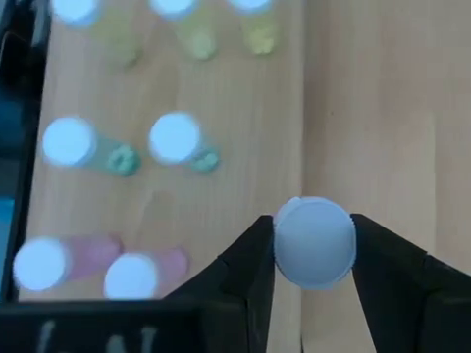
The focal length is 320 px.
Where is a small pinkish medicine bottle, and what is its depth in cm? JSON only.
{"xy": [55, 261], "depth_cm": 16.1}
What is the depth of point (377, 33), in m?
0.285
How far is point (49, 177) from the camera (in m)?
0.232
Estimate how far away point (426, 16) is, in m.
0.285
